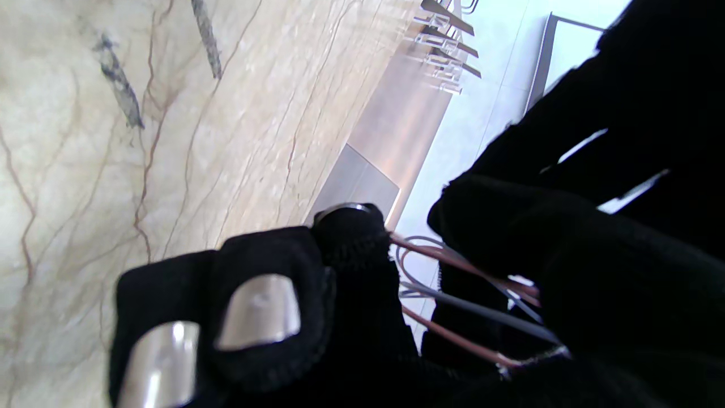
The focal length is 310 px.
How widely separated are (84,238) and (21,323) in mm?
40

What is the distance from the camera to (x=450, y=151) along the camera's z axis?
0.579 meters

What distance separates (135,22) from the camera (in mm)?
123

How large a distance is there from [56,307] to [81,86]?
10.2cm

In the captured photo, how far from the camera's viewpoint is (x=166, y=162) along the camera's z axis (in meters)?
0.168

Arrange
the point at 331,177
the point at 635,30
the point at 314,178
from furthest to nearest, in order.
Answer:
the point at 331,177, the point at 314,178, the point at 635,30

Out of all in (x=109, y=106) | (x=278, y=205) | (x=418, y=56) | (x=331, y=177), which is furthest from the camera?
(x=418, y=56)

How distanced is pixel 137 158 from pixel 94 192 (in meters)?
0.024

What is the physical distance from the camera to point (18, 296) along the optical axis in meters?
0.121

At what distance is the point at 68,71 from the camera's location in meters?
0.108

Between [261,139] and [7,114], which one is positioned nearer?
[7,114]

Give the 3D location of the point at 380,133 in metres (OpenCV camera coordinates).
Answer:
(0.035, -0.132, 0.578)

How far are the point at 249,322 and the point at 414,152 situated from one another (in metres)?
0.546

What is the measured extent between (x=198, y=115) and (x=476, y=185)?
16.3 centimetres

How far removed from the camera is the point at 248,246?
6.1cm

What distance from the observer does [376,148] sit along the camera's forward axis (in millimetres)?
565

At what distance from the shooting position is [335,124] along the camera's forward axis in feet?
1.363

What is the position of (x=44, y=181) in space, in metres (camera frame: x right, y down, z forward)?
(-0.120, -0.008, 0.114)

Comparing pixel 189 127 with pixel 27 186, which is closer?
pixel 27 186

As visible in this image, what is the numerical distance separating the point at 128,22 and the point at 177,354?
13.4cm

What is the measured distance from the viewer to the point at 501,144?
12.4 centimetres

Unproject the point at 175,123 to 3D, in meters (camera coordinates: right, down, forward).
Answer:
(-0.099, -0.043, 0.163)

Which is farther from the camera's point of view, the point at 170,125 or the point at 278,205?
the point at 278,205
